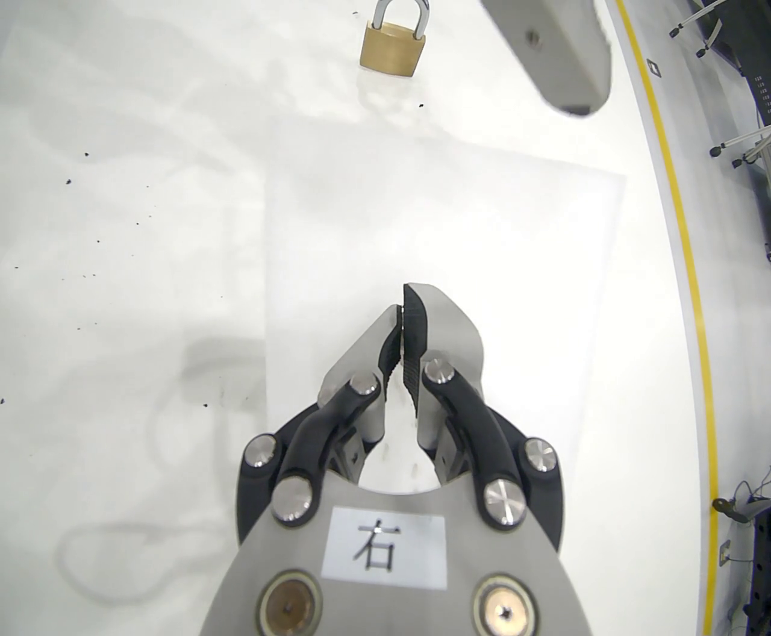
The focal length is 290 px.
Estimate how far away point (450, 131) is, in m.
0.242
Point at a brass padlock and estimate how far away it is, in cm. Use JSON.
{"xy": [392, 50], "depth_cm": 22.1}
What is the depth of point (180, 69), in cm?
19.2
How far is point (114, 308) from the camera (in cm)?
16.0
